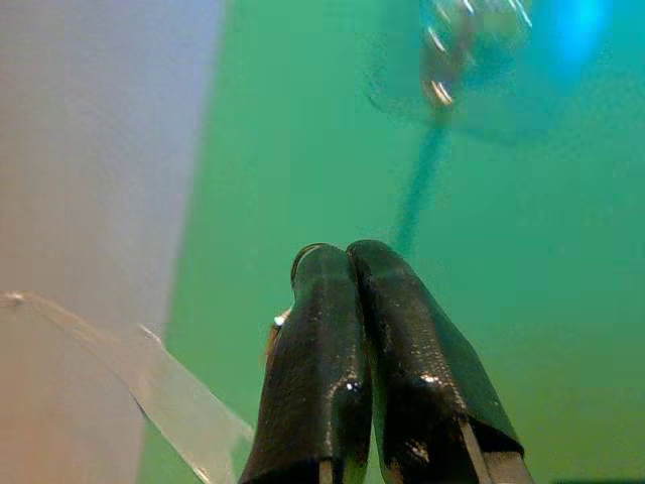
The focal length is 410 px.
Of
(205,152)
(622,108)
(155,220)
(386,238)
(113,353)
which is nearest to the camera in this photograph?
(622,108)

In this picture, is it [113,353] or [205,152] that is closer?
[205,152]

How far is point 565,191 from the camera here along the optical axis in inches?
3.97

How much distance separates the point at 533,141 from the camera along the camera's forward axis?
104 mm

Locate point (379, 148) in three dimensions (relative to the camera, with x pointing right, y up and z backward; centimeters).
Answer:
(1.8, 2.8, -12.9)

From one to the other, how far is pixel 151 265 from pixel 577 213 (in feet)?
0.645

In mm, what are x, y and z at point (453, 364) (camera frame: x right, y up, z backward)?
(20, -19, -61)

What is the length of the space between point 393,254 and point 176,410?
0.173 metres

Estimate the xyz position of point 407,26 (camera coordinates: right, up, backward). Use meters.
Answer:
(0.025, 0.062, -0.119)

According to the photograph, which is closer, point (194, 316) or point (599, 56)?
point (599, 56)

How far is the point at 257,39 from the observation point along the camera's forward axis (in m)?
0.155

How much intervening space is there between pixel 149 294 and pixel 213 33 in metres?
0.137

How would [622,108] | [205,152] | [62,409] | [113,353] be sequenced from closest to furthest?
[622,108] → [205,152] → [113,353] → [62,409]

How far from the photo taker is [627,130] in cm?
9.3

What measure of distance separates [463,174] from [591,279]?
4.1 cm

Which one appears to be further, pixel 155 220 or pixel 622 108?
pixel 155 220

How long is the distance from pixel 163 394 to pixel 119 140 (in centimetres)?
14.2

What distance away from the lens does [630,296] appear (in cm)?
9.4

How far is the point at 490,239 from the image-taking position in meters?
0.112

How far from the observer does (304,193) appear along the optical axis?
0.485 ft

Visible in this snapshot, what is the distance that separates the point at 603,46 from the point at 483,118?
2.9 cm

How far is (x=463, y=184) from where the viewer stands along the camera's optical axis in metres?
0.116

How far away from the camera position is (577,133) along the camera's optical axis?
0.098m
